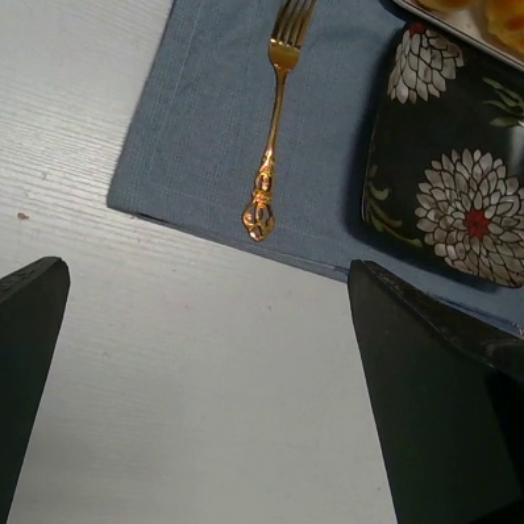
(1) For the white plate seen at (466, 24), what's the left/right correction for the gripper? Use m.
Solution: Right 0.229 m.
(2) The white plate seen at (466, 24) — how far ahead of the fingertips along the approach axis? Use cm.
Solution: Roughly 36.0 cm.
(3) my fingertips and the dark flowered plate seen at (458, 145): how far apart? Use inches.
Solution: Roughly 15.5 in.
